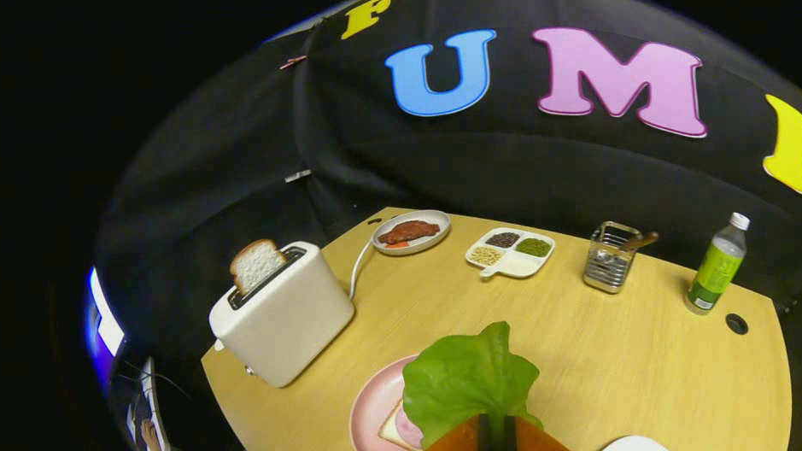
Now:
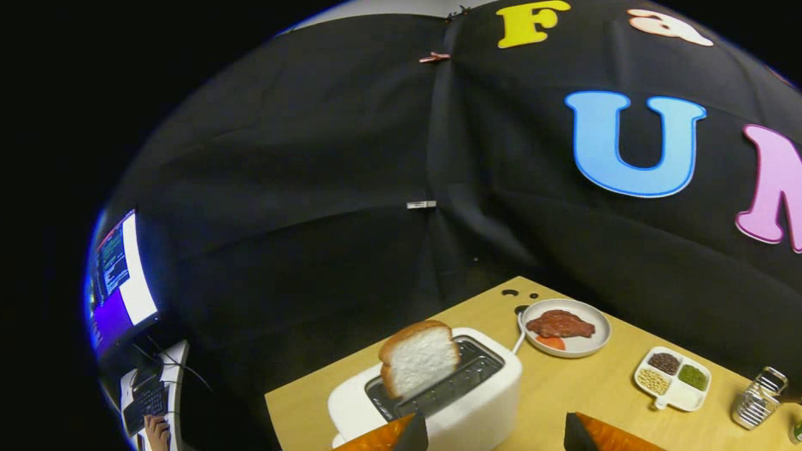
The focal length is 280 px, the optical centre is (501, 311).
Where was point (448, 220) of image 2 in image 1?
[323, 181]
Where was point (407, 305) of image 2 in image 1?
hidden
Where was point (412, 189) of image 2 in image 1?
[287, 166]
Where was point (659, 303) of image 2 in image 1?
[502, 197]
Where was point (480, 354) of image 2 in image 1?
[295, 253]
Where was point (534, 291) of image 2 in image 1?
[394, 214]
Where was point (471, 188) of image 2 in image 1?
[334, 150]
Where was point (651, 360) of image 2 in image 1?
[488, 240]
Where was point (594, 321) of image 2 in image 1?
[437, 221]
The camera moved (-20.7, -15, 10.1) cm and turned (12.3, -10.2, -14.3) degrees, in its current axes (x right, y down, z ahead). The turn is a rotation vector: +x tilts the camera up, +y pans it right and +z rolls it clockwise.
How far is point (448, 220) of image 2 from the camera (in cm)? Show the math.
In image 1: (323, 181)
Lens distortion: too large to triangulate
Depth by eye ≈ 95.7 cm
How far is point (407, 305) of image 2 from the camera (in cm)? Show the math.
In image 1: hidden, so can't triangulate
Depth by eye ≈ 104.4 cm
